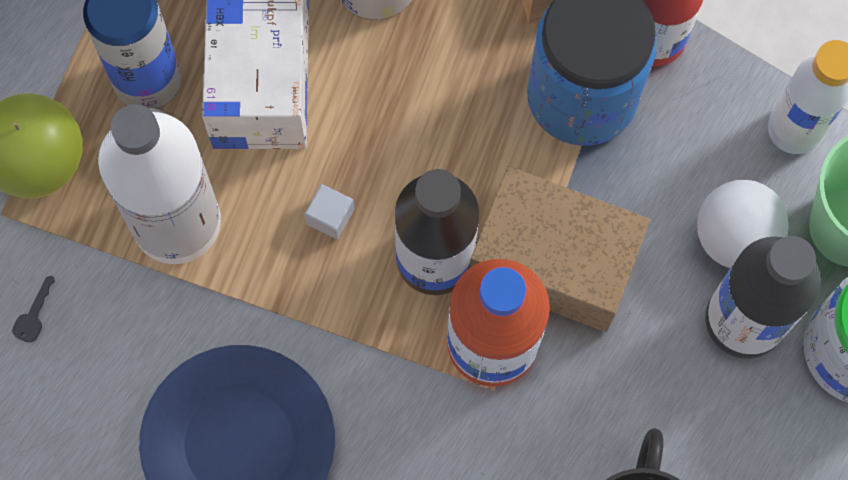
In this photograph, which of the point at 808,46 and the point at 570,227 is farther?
the point at 808,46

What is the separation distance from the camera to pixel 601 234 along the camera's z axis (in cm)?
122.6

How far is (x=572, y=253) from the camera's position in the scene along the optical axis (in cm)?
122.2

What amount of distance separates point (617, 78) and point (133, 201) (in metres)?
0.345

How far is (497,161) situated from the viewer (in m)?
1.303

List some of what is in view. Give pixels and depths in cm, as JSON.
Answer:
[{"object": "bottle", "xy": [763, 296], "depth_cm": 114.0}, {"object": "box", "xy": [564, 244], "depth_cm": 122.4}]

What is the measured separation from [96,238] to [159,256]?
0.186 feet

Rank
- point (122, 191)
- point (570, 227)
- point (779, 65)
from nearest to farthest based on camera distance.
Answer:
point (122, 191) → point (570, 227) → point (779, 65)

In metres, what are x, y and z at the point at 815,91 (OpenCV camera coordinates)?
(0.278, -0.106, 1.207)

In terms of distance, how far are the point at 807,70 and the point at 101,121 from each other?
1.748 ft

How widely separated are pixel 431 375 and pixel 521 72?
0.251 meters

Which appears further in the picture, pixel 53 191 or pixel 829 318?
pixel 53 191

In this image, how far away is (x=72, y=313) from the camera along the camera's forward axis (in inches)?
49.94

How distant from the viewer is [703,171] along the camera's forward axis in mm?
1305

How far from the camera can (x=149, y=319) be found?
126.8cm

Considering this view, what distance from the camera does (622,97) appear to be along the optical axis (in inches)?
47.87

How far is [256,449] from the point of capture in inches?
48.66

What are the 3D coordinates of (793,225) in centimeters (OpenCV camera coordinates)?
(28.2, -1.1, 129.2)
